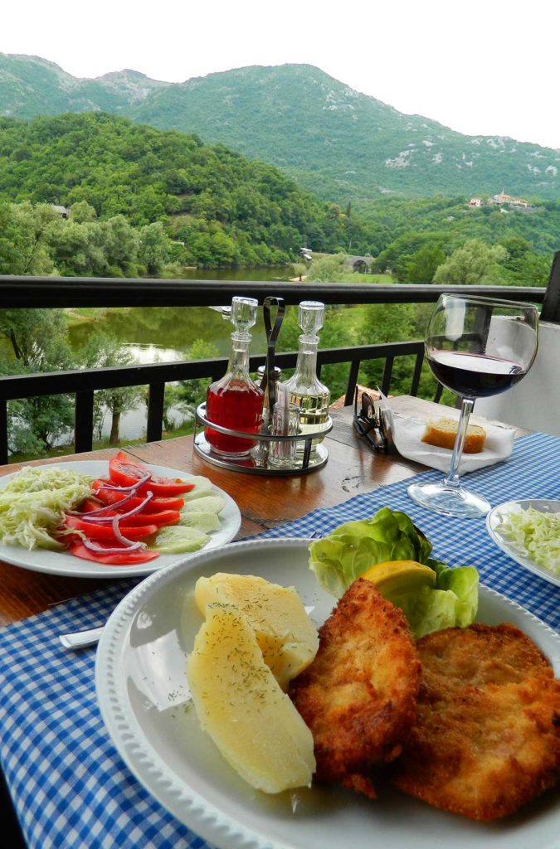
What depth would a depth sensor at the camera report for the glass bottle with red vinegar @ (236, 390)?
Answer:
About 78 cm.
Give me the range from the camera to the wine glass.
Answer:
About 69 cm.
Need the farther of the glass bottle with oil @ (308, 375) and the boiled potato wedge @ (246, 705) from the camera.
Answer:
The glass bottle with oil.
what's the real distance the breaded cutlet @ (359, 686) to the glass bottle with red vinegar @ (236, 390)
Answer:
About 44 cm.
Looking at this photo, what's the depth of the breaded cutlet @ (359, 686)?
Answer:
About 38 cm.
